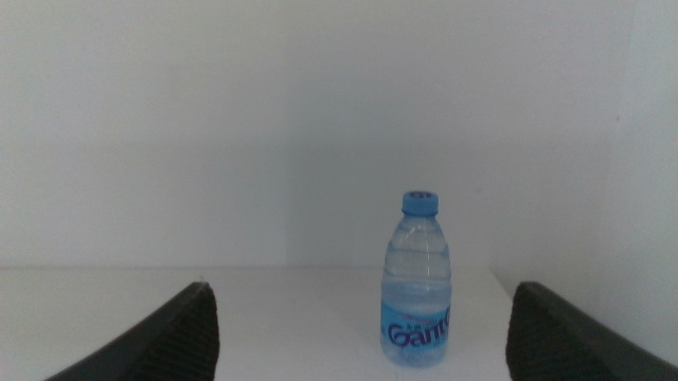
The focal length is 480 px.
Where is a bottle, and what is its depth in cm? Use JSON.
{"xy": [417, 274], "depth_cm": 42.0}
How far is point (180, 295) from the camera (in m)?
0.107
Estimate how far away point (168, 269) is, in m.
0.648
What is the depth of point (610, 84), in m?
0.580
